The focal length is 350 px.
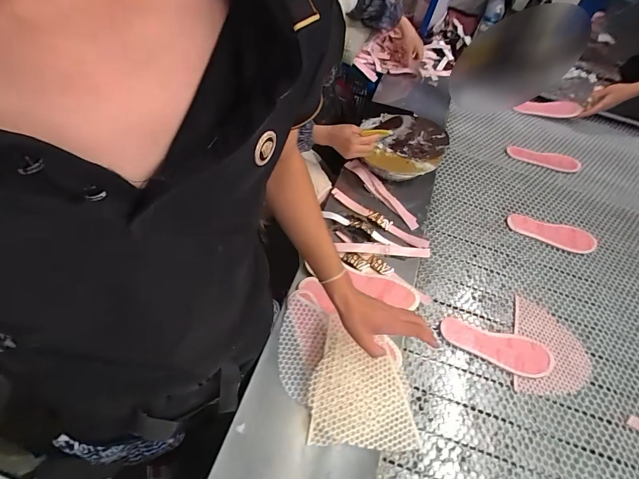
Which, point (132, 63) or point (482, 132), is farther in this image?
point (482, 132)

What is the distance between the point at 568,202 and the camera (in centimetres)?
101.4

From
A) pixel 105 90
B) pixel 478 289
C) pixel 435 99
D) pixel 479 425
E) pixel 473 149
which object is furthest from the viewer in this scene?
pixel 435 99

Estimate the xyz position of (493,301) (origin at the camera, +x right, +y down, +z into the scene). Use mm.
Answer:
(398, 143, 796)

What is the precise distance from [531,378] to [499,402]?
0.294 ft

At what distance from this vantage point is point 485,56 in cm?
130.5

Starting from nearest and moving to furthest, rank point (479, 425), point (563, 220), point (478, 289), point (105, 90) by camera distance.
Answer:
1. point (105, 90)
2. point (479, 425)
3. point (478, 289)
4. point (563, 220)

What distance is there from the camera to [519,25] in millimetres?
1243

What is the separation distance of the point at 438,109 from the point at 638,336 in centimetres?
84.1

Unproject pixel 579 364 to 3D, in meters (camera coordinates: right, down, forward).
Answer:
(0.547, 0.263, 0.734)

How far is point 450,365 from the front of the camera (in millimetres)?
694

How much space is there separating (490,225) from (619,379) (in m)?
0.416

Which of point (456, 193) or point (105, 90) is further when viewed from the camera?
point (456, 193)

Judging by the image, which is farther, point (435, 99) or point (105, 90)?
point (435, 99)

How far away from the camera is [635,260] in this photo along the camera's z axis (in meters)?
0.928

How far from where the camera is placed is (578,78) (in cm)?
131.5

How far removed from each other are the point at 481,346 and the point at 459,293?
0.125 meters

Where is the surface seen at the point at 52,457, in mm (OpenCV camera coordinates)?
(-814, 666, 1064)

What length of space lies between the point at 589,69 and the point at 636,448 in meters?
1.322

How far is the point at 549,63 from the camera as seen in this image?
1.175 meters

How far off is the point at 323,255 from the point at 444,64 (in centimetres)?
107.8

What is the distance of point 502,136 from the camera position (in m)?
1.161

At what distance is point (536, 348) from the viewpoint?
734 millimetres
